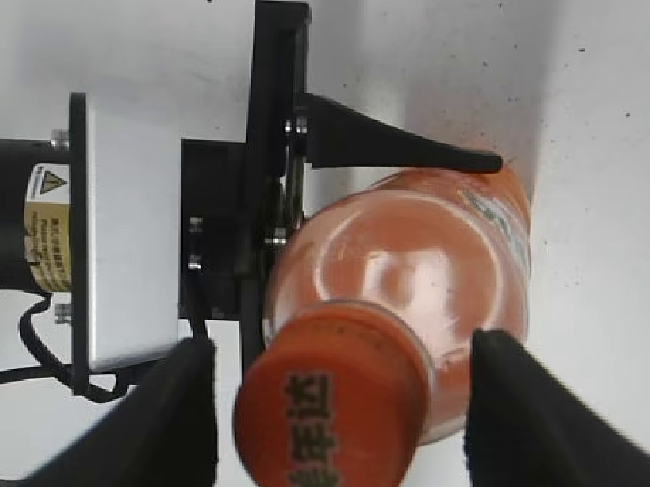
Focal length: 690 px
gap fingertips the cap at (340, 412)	2 cm
